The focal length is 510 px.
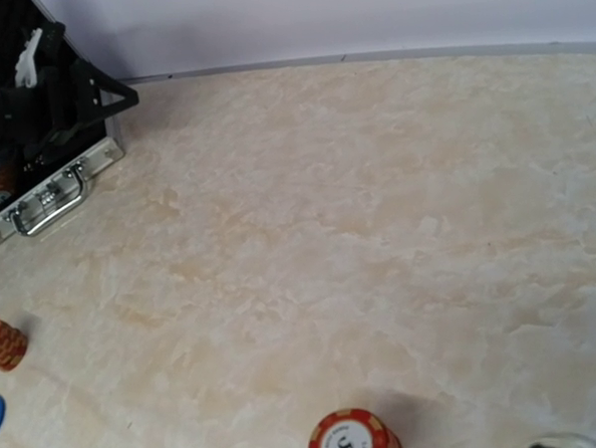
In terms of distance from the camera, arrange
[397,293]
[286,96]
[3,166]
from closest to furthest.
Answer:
[397,293]
[286,96]
[3,166]

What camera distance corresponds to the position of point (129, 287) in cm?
43.0

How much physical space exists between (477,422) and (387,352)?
0.225ft

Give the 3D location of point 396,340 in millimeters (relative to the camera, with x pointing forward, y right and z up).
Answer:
(303, 60, -70)

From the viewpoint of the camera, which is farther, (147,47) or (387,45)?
(147,47)

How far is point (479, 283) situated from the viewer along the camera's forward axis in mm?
305

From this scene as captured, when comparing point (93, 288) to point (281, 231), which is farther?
point (93, 288)

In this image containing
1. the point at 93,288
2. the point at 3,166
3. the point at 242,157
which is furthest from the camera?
the point at 3,166

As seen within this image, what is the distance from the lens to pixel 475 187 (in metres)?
0.354

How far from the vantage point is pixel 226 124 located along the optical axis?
541 millimetres

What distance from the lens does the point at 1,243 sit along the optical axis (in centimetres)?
58.3

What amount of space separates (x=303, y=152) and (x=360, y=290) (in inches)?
6.51

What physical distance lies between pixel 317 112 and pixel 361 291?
0.710 ft

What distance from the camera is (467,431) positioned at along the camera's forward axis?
251 millimetres

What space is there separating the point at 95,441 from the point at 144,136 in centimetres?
37.5

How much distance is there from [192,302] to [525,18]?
1.294 feet

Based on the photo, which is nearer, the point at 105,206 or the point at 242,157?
the point at 242,157

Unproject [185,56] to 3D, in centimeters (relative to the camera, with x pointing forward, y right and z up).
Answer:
(69.2, -15.9, 23.6)

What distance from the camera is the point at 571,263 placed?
28.7 centimetres

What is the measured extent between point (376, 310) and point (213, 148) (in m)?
0.275

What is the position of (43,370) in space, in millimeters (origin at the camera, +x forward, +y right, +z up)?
(406, -220, -127)

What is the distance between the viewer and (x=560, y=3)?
41.1 centimetres

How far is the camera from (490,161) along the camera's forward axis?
36.3 centimetres
